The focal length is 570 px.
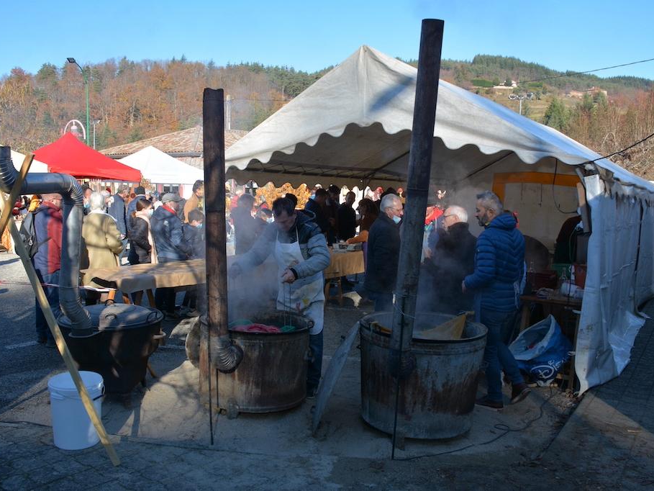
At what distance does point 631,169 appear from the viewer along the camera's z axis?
106 ft

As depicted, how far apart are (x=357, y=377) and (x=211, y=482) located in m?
2.63

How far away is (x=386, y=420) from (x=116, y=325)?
7.79 ft

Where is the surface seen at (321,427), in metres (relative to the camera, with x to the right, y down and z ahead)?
(-0.05, 1.46, 4.59)

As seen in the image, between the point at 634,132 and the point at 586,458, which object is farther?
the point at 634,132

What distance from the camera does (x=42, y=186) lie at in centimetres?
384

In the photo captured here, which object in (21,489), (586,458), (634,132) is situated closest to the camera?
(21,489)

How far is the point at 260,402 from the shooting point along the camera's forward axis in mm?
4595

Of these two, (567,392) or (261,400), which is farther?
(567,392)

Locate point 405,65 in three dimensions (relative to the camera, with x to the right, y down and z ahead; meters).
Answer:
(0.80, -1.84, 5.85)

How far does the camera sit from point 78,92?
56266mm

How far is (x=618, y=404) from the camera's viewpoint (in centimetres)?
541

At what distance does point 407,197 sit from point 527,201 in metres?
7.23

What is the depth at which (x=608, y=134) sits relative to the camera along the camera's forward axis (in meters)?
36.4

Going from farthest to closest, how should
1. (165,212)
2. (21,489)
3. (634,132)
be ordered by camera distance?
1. (634,132)
2. (165,212)
3. (21,489)

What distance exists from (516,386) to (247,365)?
2.55 m

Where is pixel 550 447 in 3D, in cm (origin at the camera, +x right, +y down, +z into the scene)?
(171, 155, 438)

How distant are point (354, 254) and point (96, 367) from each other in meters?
5.67

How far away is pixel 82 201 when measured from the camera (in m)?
4.26

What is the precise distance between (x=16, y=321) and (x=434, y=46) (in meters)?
7.10

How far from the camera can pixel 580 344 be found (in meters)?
5.57

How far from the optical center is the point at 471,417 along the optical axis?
4.52 metres
